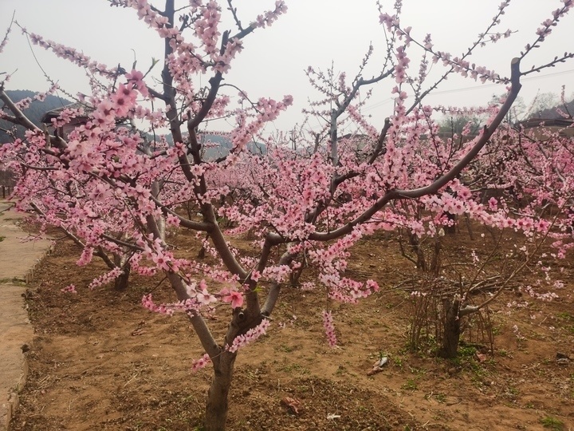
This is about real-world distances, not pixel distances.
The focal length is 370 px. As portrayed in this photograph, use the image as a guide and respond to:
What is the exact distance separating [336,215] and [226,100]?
2.06 m

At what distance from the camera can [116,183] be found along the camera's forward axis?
2371 millimetres

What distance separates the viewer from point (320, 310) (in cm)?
590

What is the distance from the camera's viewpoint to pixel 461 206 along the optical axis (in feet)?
7.32

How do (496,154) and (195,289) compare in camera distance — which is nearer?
(195,289)

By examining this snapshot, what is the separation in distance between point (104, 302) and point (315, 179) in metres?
4.93

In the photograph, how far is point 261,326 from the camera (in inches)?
115

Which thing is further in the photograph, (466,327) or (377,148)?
(466,327)

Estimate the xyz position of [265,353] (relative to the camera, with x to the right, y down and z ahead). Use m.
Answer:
(-0.26, 1.66, 4.46)

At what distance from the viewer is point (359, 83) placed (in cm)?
483

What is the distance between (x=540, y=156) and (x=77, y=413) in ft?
42.3

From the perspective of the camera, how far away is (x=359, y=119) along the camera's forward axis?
5750 mm

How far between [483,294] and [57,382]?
592cm

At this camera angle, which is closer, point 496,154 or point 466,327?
point 466,327

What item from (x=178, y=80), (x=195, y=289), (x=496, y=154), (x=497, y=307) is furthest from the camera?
(x=496, y=154)

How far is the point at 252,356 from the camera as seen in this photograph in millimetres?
4367

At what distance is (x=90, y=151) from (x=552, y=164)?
29.2ft

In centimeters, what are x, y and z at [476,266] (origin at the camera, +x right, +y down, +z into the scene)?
(344, 94, 671)

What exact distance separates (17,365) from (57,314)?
6.44ft

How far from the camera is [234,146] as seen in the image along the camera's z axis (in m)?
2.98

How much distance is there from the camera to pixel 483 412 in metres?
3.35

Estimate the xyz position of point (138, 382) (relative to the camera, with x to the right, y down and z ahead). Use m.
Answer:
(-1.54, 1.73, 3.82)

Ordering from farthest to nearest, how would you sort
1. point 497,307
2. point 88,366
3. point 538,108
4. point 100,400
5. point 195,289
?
point 538,108 → point 497,307 → point 88,366 → point 100,400 → point 195,289
